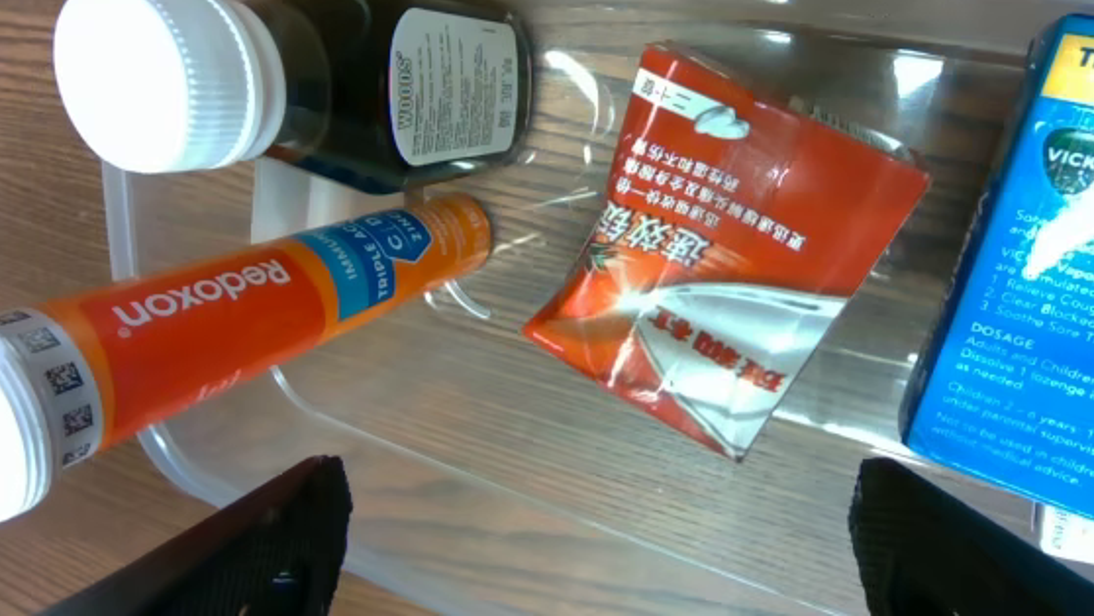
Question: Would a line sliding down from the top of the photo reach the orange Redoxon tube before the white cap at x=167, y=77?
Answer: No.

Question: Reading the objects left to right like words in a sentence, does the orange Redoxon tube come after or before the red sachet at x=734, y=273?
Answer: Before.

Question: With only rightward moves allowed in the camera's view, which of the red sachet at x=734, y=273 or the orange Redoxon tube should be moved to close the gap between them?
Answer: The orange Redoxon tube.

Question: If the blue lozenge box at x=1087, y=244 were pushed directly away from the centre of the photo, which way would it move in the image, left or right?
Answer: Right.

